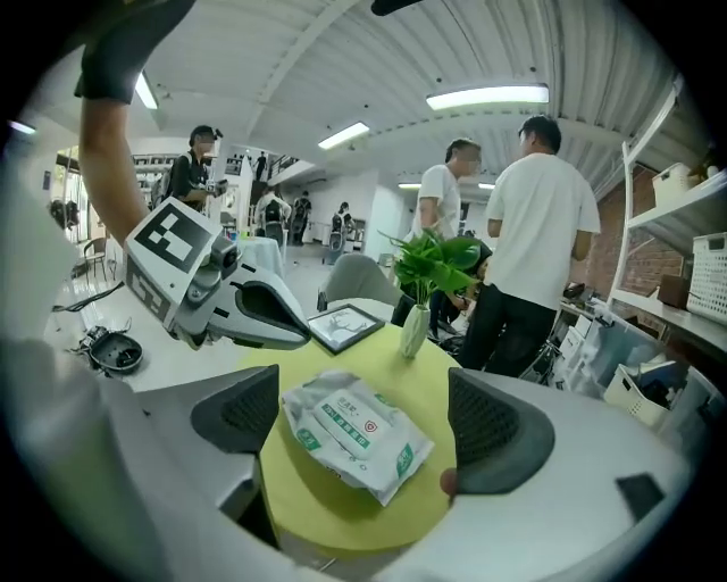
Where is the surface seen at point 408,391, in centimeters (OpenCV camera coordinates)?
(8.6, 20.2, 29.2)

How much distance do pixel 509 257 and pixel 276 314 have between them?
928 mm

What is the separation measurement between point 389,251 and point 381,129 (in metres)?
3.578

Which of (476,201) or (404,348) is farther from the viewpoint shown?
(476,201)

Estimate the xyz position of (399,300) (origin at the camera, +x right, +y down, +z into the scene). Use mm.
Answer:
(214, 85, 1008)

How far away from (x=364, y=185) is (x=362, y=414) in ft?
17.943

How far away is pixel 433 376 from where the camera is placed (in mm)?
336

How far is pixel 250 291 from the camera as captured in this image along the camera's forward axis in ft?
0.561

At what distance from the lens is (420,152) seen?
120.05 inches

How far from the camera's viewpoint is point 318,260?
4.494 m

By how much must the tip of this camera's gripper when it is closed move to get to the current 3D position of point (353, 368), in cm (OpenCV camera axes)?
(-1.3, 11.6, 22.2)

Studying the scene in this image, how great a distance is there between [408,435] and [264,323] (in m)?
0.224

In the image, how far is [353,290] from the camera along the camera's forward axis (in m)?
1.023

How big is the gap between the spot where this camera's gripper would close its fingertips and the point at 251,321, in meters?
0.113

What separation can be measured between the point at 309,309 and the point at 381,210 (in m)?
4.024

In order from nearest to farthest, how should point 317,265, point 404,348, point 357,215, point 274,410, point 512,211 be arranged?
1. point 274,410
2. point 404,348
3. point 512,211
4. point 317,265
5. point 357,215

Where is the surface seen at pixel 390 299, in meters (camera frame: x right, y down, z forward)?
(0.164, 0.081, 1.039)

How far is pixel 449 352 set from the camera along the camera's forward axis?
1427 mm

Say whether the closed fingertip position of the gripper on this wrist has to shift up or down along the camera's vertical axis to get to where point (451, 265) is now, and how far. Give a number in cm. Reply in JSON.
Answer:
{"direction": "up", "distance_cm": 9.0}

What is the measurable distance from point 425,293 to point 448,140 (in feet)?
11.803

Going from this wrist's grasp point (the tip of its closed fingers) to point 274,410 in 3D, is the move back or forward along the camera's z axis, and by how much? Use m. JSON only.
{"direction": "back", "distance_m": 0.030}

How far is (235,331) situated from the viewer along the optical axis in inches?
5.28

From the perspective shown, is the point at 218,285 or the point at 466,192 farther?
the point at 466,192

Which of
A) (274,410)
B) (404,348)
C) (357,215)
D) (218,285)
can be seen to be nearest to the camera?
(274,410)

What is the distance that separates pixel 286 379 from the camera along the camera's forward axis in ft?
0.893

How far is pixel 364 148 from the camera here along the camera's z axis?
128.62 inches

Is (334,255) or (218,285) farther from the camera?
(334,255)
